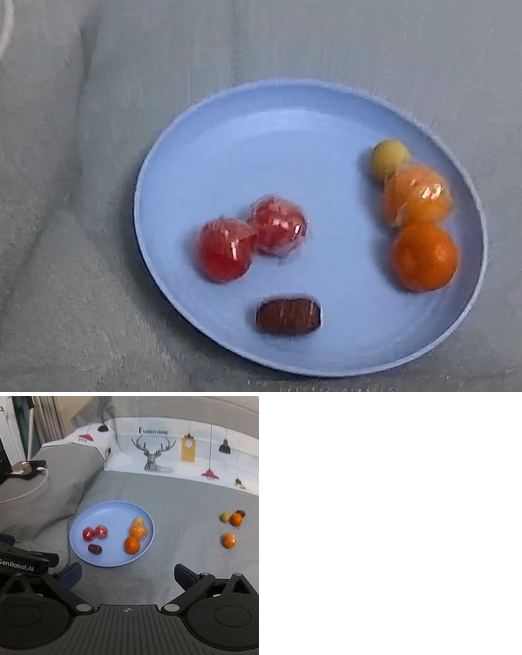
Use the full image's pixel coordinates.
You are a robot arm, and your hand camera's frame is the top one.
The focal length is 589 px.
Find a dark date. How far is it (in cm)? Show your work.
Location: (288, 317)
Endpoints: (255, 318), (320, 316)
Size in the image = √((320 − 255)² + (318 − 316)²) = 65 px
Actual size ≈ 3.3 cm
Depth = focal length × actual size / size in the image = 589 × 3.3 / 65 = 29.9 cm
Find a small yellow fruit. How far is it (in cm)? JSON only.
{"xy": [389, 158], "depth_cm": 33.8}
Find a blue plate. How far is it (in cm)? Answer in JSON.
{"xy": [261, 125], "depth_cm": 36.6}
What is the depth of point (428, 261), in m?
0.295
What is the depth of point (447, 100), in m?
0.398
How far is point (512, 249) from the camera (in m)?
0.328
